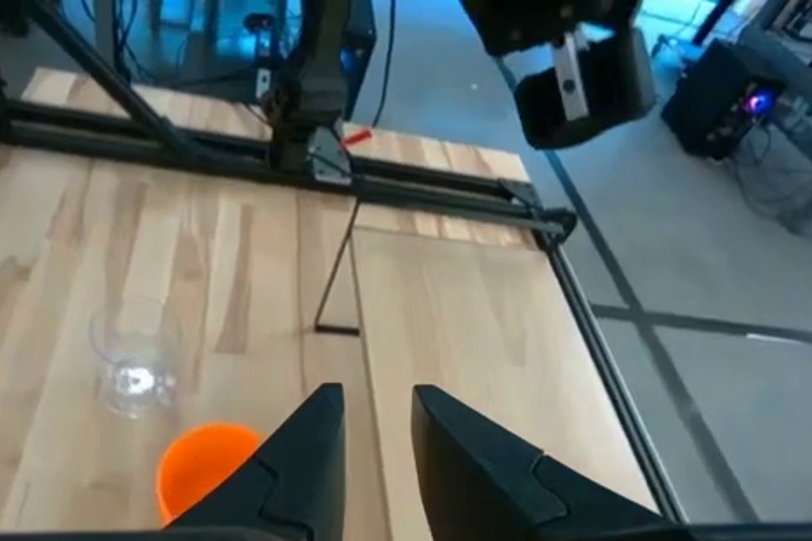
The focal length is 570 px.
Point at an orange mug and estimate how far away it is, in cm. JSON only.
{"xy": [211, 451], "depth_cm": 42.4}
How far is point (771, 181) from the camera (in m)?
3.241
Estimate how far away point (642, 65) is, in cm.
24.2
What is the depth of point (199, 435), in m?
0.413
